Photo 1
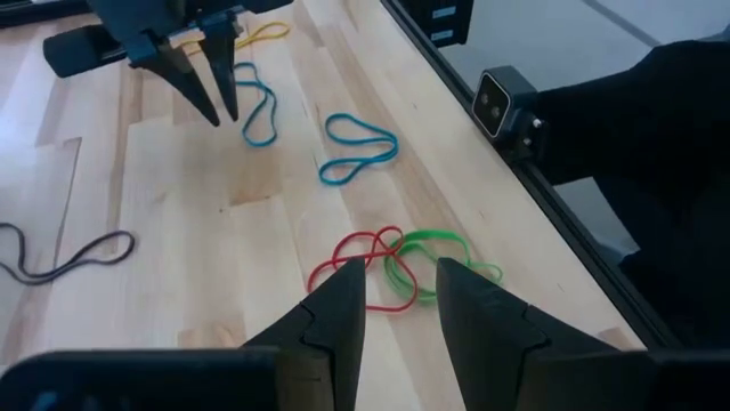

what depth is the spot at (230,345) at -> 23.3 cm.
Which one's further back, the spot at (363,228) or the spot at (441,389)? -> The spot at (363,228).
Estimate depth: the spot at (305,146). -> 33.5 cm.
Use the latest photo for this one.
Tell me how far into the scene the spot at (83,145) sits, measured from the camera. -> 35.2 cm.
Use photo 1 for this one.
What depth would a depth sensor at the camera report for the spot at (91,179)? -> 32.5 cm.
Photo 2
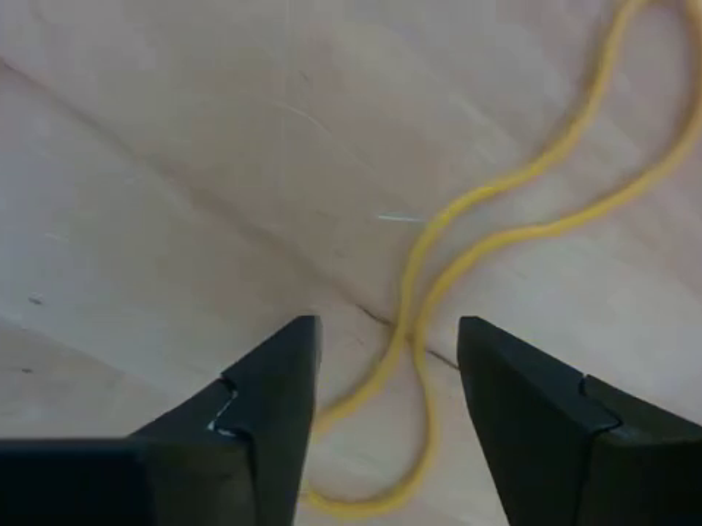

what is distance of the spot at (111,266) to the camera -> 9.9 cm.
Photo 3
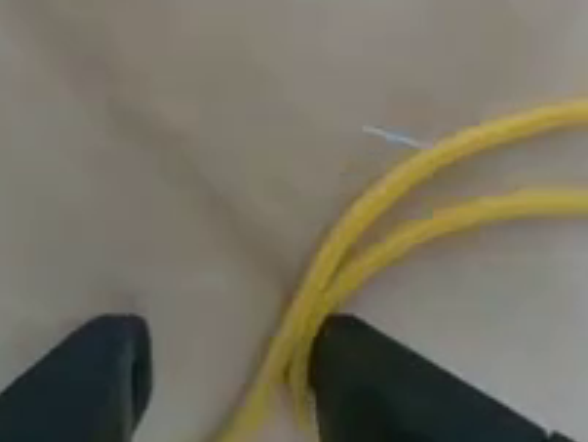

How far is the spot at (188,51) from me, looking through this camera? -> 8.7 cm.
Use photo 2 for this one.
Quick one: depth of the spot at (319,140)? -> 9.8 cm.
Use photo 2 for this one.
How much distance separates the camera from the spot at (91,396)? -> 10.7 cm.
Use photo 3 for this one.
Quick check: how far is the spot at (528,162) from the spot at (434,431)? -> 3.1 cm.
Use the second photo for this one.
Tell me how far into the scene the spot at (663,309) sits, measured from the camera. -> 12.7 cm.
